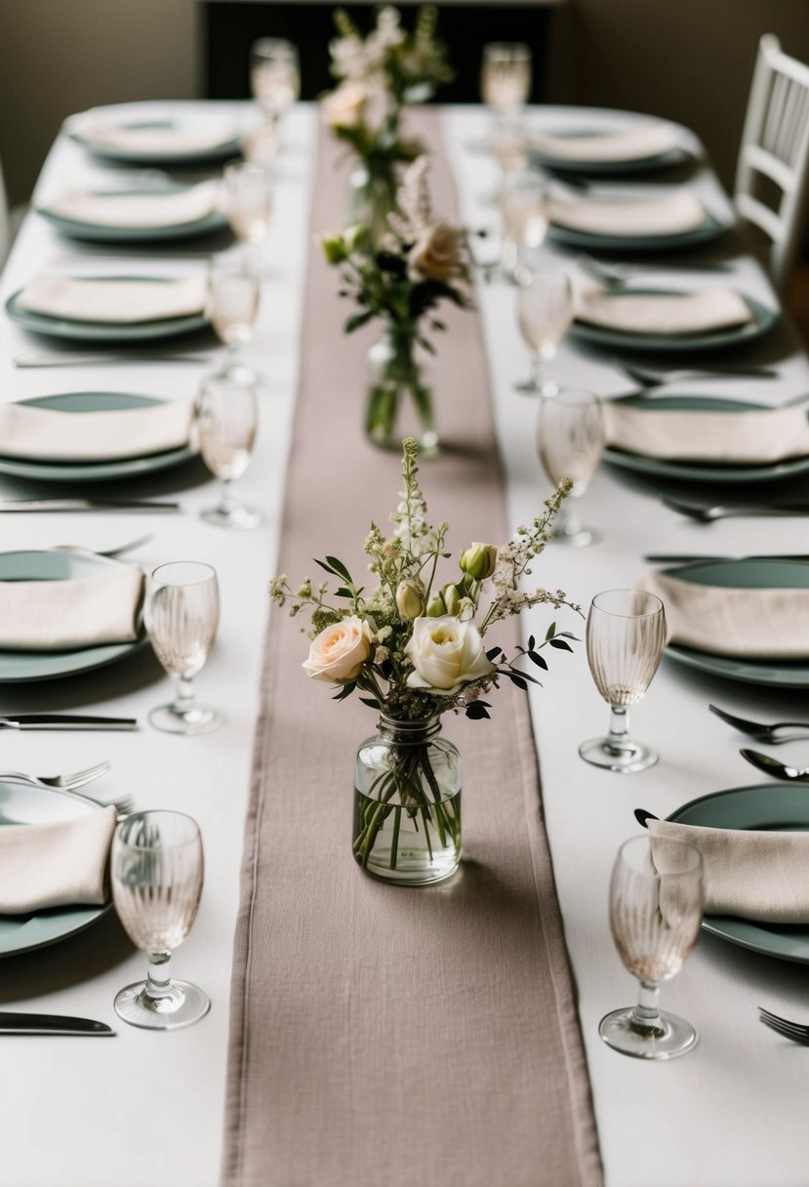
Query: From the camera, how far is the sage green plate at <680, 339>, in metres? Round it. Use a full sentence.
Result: From the viewpoint of this photo, the sage green plate at <680, 339> is 2.9 meters away.
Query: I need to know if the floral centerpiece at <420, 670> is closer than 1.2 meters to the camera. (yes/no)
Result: No.
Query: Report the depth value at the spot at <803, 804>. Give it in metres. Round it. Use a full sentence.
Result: Along the camera's viewing axis, the spot at <803, 804> is 1.9 meters out.
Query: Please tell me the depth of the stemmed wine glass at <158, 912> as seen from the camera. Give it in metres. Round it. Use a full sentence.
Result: In this image, the depth of the stemmed wine glass at <158, 912> is roughly 1.6 meters.
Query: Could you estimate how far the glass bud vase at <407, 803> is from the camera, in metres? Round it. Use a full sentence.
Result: The glass bud vase at <407, 803> sits 1.8 meters from the camera.
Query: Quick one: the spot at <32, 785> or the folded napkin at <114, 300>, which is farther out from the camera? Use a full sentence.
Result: Between the folded napkin at <114, 300> and the spot at <32, 785>, the more distant from the lens is the folded napkin at <114, 300>.
